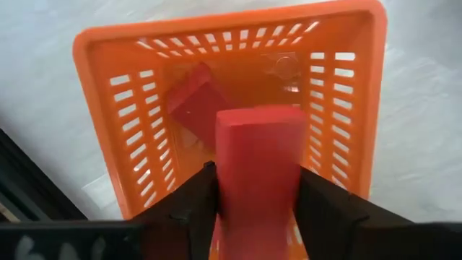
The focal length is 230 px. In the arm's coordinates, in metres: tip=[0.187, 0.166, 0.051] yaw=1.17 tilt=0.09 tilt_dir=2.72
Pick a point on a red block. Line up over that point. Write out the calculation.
Red block: pixel (260, 166)
Where the gripper would land: (254, 172)
Error right in the image ≈ -0.001 m
Error up in the image ≈ 0.015 m
Image right, in the arm's axes = (cos(yaw), sin(yaw)) = (cos(1.17), sin(1.17)) = (0.390, 0.921)
Image up, in the arm's axes = (-sin(yaw), cos(yaw)) = (-0.921, 0.390)
Move = error right * image right + error up * image up = -0.001 * (0.390, 0.921) + 0.015 * (-0.921, 0.390) = (-0.014, 0.005) m
Target = tip + move = (0.187, 0.166) + (-0.014, 0.005) = (0.173, 0.171) m
Distance to move = sqrt((-0.014)^2 + 0.005^2) = 0.015 m
Lined up before moving (within 0.02 m)? 0.015 < 0.02, so yes
